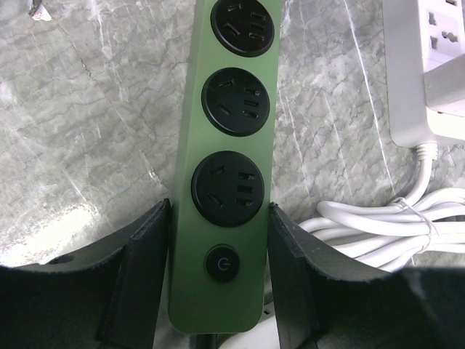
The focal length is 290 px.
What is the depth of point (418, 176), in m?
0.216
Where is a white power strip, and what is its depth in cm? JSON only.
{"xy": [423, 29], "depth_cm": 20.5}
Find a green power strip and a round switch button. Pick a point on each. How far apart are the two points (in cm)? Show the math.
Green power strip: pixel (225, 153), depth ~ 12.8 cm
Round switch button: pixel (221, 262), depth ~ 12.3 cm
Gap across the image ~ 4.7 cm
Depth gap = 12.8 - 12.3 = 0.5 cm
Distance = sqrt(gap across the image**2 + depth gap**2) = sqrt(4.7**2 + 0.5**2) = 4.7 cm
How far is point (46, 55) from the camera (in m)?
0.145
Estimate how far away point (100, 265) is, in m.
0.070
